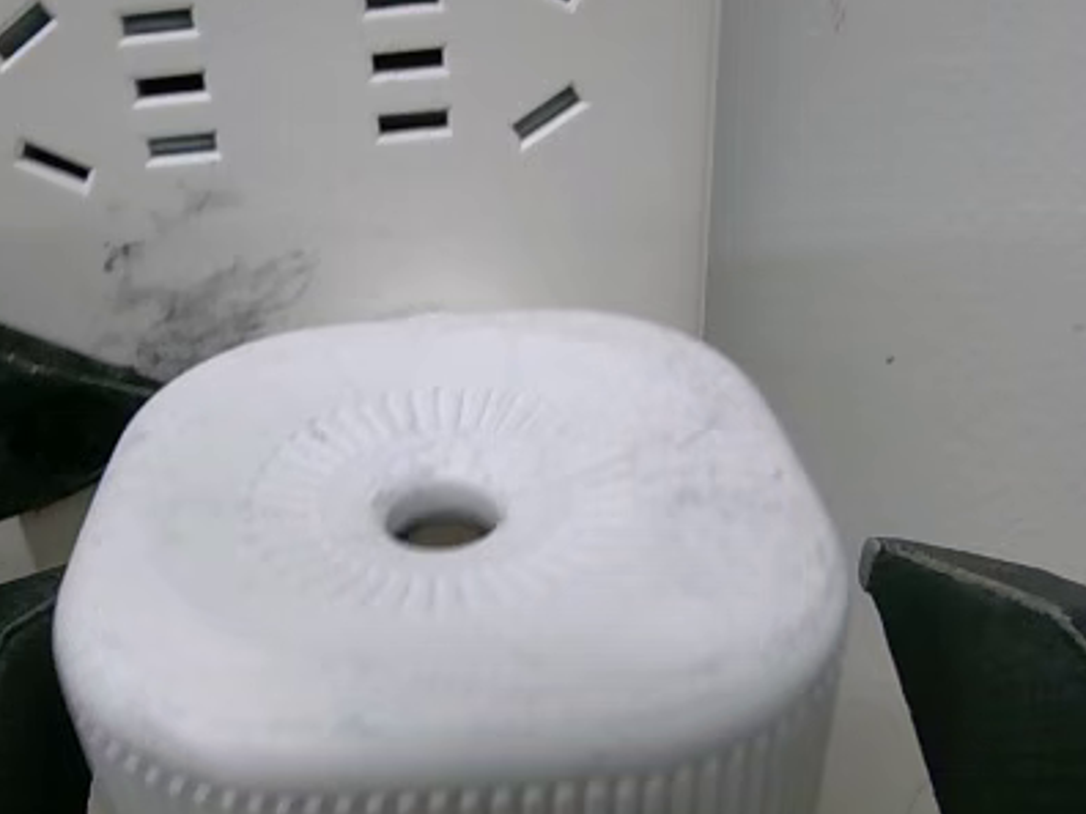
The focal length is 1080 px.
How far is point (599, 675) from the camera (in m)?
0.066
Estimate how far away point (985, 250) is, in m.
0.145
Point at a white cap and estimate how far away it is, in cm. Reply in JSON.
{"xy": [459, 809], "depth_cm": 6.4}
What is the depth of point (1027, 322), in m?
0.148
